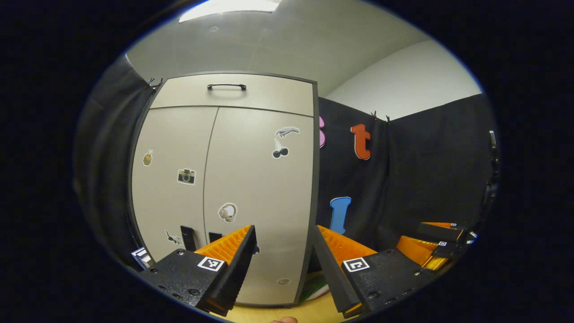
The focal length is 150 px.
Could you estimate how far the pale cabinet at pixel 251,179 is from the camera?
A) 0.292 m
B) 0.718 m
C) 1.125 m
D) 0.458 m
A)

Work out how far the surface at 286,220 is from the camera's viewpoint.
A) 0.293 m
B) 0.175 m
A)

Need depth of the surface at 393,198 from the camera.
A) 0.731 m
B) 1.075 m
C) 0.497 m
A)

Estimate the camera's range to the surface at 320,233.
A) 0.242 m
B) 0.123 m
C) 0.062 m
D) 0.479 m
B)

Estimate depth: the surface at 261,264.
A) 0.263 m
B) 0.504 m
A)

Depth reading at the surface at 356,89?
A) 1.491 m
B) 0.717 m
A)

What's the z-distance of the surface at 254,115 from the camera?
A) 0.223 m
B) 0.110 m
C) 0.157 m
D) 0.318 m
D)

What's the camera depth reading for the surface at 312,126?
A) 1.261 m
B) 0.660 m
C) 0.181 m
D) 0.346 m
D)

